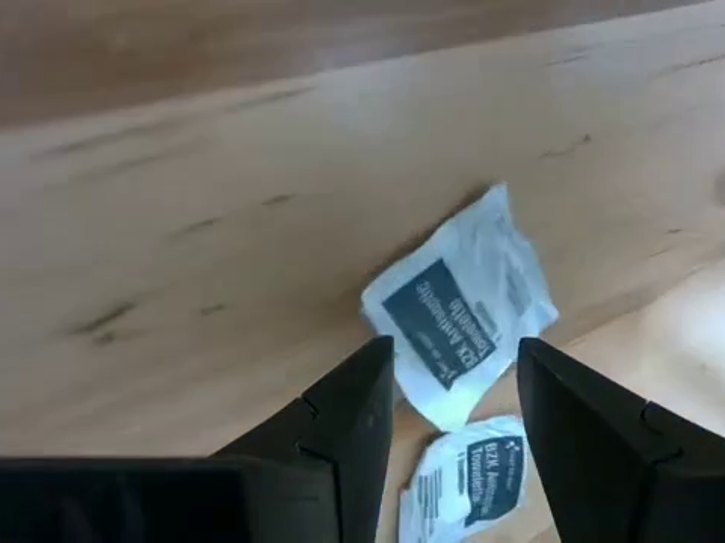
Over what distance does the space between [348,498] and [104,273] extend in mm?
64

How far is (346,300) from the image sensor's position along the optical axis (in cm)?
12.0

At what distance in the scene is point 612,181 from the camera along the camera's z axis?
145 millimetres

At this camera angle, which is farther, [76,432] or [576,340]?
[576,340]

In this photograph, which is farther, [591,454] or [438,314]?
[438,314]

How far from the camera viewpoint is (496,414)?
0.509 feet

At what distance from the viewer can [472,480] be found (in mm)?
155

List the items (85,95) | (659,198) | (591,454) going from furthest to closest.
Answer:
1. (659,198)
2. (85,95)
3. (591,454)

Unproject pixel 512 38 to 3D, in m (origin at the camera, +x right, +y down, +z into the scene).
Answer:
(0.037, -0.057, 0.116)

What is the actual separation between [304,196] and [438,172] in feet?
0.11

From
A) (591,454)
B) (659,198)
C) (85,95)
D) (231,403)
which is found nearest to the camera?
(591,454)

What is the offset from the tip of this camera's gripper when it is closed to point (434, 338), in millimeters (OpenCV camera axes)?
(-1, -2, 23)

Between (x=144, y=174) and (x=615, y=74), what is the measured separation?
12.4 cm

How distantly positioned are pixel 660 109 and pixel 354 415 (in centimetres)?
14.0

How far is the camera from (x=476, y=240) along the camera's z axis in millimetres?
129

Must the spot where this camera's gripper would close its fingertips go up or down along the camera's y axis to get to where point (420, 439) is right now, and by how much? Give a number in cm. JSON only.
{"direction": "down", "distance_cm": 3.0}

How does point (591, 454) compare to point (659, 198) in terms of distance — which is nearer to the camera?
point (591, 454)

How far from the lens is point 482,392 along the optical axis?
0.14 metres

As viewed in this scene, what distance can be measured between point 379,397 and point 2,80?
7.9 centimetres

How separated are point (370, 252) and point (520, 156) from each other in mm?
49

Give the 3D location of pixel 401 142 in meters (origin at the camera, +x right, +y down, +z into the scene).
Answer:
(0.009, -0.030, 0.113)

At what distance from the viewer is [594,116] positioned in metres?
0.13

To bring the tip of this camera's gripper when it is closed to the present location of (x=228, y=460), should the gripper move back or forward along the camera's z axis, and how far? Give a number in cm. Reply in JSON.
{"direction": "back", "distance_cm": 7.1}

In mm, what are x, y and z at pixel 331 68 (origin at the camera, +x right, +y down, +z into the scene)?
(-6, -42, 102)

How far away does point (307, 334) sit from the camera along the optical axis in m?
0.12

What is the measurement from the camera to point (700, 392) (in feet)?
0.69

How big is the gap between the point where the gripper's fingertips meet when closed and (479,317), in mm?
32
